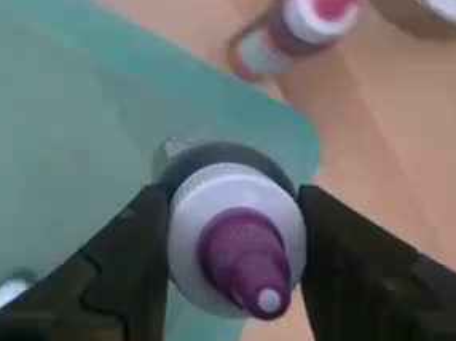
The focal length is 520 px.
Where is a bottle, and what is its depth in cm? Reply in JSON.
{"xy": [310, 18], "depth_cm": 22.0}
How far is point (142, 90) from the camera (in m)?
0.297
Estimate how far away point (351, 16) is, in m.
0.222
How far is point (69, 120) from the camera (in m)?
0.286
